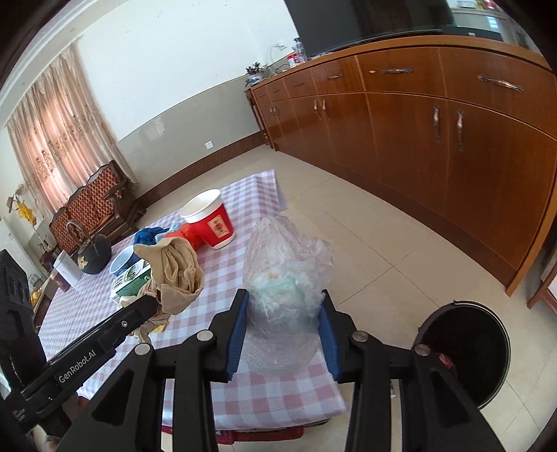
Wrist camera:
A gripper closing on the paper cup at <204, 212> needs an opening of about 5.8 cm.
